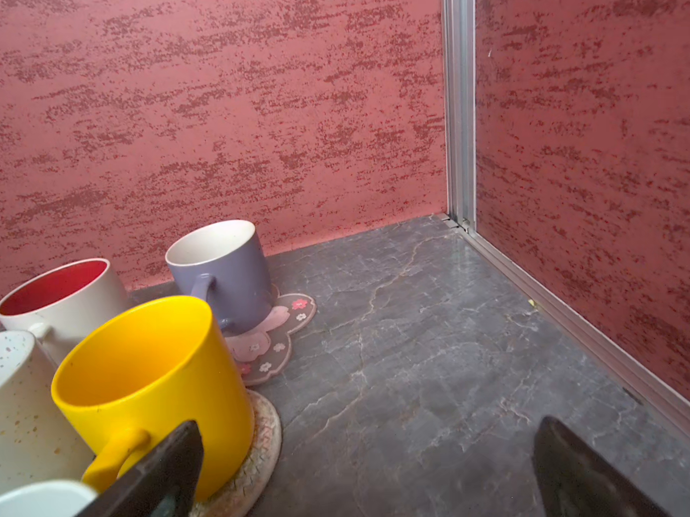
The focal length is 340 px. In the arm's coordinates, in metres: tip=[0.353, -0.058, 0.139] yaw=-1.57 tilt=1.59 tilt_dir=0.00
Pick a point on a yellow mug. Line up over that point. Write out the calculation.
Yellow mug: at (115, 378)
Where the gripper would land: below the image
Gap right in the image ≈ -0.161 m
Gap up in the image ≈ 0.095 m
Image right, in the arm's axes = (cos(yaw), sin(yaw)) = (cos(-1.57), sin(-1.57)) = (0.001, -1.000)
Image up, in the arm's axes = (-sin(yaw), cos(yaw)) = (1.000, 0.001)
Move = gap right × image right + gap up × image up = -0.161 × (0.001, -1.000) + 0.095 × (1.000, 0.001) = (0.095, 0.161) m
Goal = tip + move = (0.353, -0.058) + (0.095, 0.161) = (0.448, 0.103) m
Distance to move = √(0.095² + 0.161²) = 0.187 m
Lined up before moving (within 0.02 m)? 0.187 ≥ 0.02, so no
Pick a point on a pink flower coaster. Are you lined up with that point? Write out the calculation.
Pink flower coaster: at (263, 347)
Where the gripper would land: below the image
Gap right in the image ≈ -0.114 m
Gap up in the image ≈ 0.193 m
Image right, in the arm's axes = (cos(yaw), sin(yaw)) = (cos(-1.57), sin(-1.57)) = (0.001, -1.000)
Image up, in the arm's axes = (-sin(yaw), cos(yaw)) = (1.000, 0.001)
Move = gap right × image right + gap up × image up = -0.114 × (0.001, -1.000) + 0.193 × (1.000, 0.001) = (0.193, 0.114) m
Goal = tip + move = (0.353, -0.058) + (0.193, 0.114) = (0.546, 0.056) m
Distance to move = √(0.193² + 0.114²) = 0.224 m
Lined up (within 0.02 m)? 0.224 ≥ 0.02, so no
